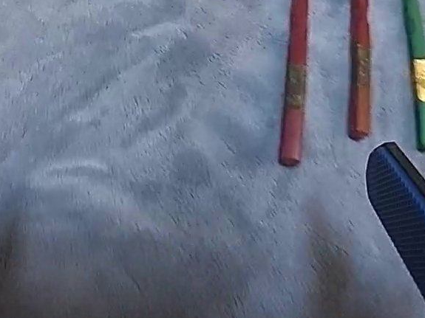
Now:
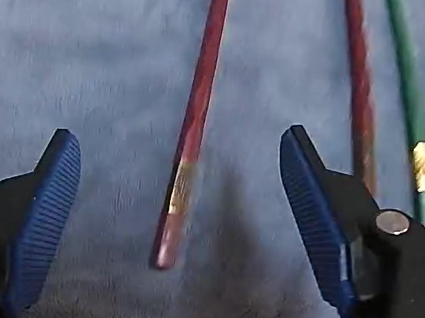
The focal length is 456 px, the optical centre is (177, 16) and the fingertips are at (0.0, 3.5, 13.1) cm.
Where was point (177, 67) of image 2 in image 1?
out of view
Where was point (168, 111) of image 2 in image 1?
[178, 23]
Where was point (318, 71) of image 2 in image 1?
out of view
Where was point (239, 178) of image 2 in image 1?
[242, 81]
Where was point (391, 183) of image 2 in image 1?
[389, 93]
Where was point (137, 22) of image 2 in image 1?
out of view
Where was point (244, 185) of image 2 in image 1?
[246, 87]
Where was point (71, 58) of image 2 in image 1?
out of view
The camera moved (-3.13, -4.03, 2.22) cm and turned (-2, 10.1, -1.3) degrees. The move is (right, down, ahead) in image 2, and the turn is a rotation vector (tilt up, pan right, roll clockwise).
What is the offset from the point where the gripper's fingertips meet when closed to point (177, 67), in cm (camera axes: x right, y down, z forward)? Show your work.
In image 1: out of view, so can't triangulate
Depth by eye ≈ 18.1 cm
Right of the camera = (x - centre x) · depth / focal length = (177 - 177) · 18.1 / 456 = 0.0 cm
Down from the camera = (y - centre y) · depth / focal length = (67 - 16) · 18.1 / 456 = 2.0 cm
Offset = (right, down, depth) - fingertips = (0.0, 2.0, 18.1) - (0.0, 3.5, 13.1) = (0.0, -1.5, 5.0) cm
Would the fingertips close on that exact spot? no
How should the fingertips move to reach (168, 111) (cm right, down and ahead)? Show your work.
In image 1: (178, 23)
Lens distortion: small
Corrected for the turn = (178, 23) rotated by (2, -10.1, 1.3) degrees = (97, 6)
Shift in y = 6 - 111 = -105 px
Pixels from centre = 6 - 16 = -10 px
Depth = (focal length · move down - pixels from centre · move ahead) / shift = (456 · (-4.03) - (-10) · 2.22) / (-105) = (-1837.68 - (-22.2)) / (-105) = -1815.48 / (-105) = 17.3 cm
Right of the camera = (x - centre x) · depth / focal length = (168 - 177) · 17.3 / 456 = -0.3 cm
Down from the camera = (y - centre y) · depth / focal length = (111 - 16) · 17.3 / 456 = 3.6 cm
Offset = (right, down, depth) - fingertips = (-0.3, 3.6, 17.3) - (0.0, 3.5, 13.1) = (-0.3, 0.1, 4.2) cm
Would the fingertips close on that exact spot? no
